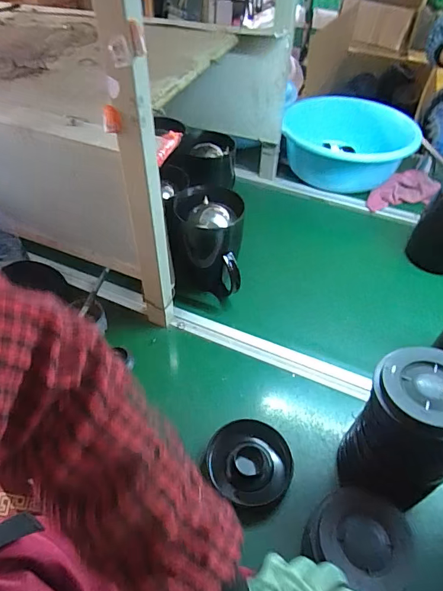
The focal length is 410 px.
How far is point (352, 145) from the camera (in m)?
1.096
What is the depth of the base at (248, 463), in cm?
59.2
